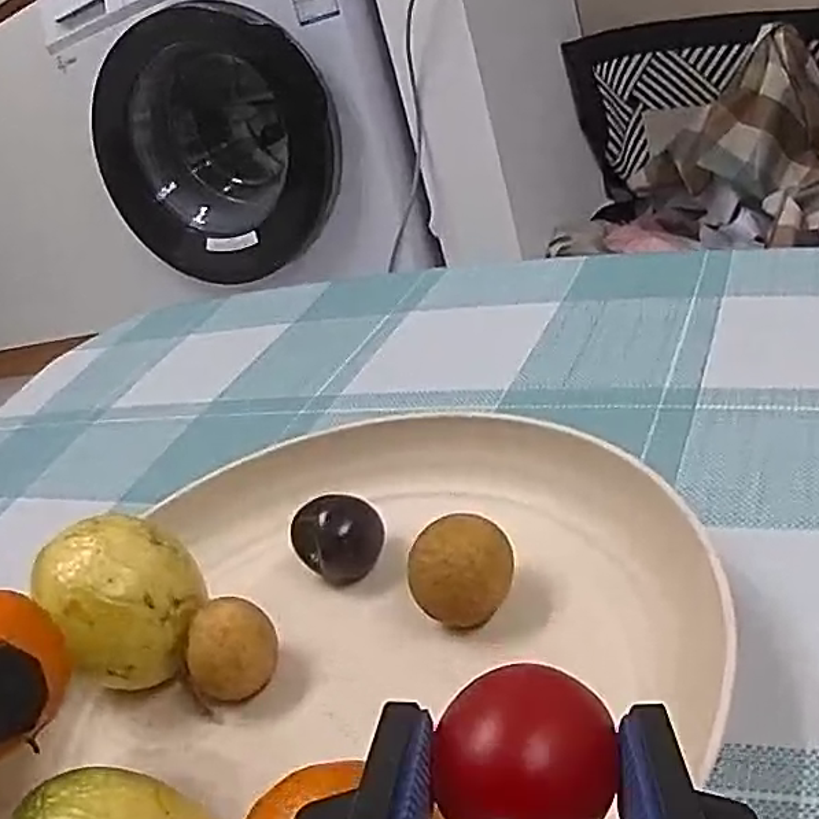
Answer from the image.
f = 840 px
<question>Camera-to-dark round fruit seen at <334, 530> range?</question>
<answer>9.1 in.</answer>
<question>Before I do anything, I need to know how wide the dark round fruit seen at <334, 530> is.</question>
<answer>1.0 in.</answer>
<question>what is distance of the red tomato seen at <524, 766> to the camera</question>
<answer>4.4 in.</answer>
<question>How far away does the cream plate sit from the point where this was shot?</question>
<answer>8.3 in.</answer>
